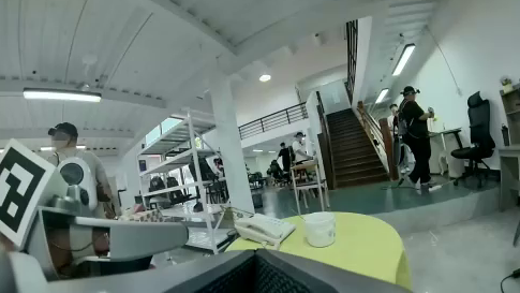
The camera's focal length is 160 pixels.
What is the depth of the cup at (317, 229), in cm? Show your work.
Actual size ≈ 9.0 cm
Opposite edges: (305, 232), (335, 227)
Apparent size = √((335 − 305)² + (232 − 227)²) = 30 px
Distance = focal length × actual size / apparent size = 160 × 9.0 / 30 = 48.0 cm
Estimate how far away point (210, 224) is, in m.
1.819
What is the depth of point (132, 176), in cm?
503.3
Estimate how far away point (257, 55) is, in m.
1.949
